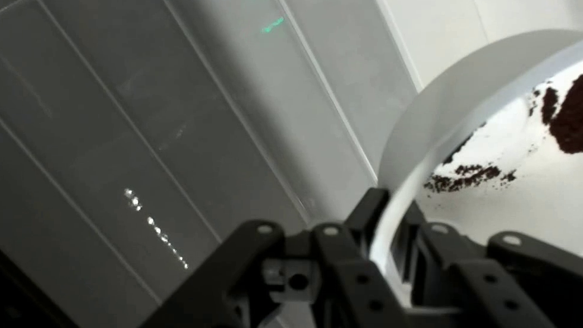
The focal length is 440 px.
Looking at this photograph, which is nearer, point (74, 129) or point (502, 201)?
point (502, 201)

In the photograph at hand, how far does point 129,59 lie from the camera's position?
1.522ft

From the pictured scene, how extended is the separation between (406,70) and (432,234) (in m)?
0.444

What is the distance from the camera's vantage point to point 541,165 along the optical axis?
0.696ft

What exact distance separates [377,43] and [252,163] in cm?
20.8

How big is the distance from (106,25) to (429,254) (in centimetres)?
43.6

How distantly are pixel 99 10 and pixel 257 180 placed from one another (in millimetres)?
245

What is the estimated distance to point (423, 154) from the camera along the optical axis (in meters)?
0.135

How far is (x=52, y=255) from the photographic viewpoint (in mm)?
489

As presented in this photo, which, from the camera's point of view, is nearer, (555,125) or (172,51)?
(555,125)

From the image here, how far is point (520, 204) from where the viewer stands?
217 millimetres

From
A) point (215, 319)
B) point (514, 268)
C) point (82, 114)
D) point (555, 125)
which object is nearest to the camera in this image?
point (215, 319)

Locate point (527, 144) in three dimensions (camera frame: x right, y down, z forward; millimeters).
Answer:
(115, -10, 210)

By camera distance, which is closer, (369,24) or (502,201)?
(502,201)

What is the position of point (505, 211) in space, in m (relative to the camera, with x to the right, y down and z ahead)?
(0.109, 0.024, 0.219)

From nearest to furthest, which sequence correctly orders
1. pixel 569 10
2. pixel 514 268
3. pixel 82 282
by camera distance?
pixel 514 268 < pixel 569 10 < pixel 82 282

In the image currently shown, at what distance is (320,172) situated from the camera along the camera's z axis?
0.544m

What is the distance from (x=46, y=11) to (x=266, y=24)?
22.0cm

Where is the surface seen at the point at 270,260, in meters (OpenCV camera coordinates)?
(-0.006, 0.027, 0.122)

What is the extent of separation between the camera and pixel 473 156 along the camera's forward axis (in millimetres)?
213

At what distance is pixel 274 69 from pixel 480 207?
329 millimetres

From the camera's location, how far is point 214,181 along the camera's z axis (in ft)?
1.682

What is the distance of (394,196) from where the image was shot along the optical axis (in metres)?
0.141
